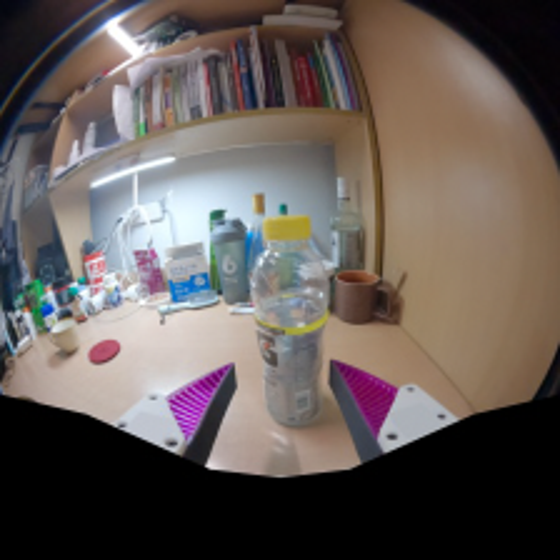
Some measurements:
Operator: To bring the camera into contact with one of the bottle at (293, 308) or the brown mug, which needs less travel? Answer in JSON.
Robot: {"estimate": "the bottle"}
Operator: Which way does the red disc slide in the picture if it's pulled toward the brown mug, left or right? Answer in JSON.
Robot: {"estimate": "right"}
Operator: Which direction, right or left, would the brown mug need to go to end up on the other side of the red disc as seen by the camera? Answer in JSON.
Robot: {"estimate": "left"}
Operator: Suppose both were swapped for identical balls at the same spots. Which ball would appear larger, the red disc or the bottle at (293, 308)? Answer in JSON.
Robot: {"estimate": "the bottle"}
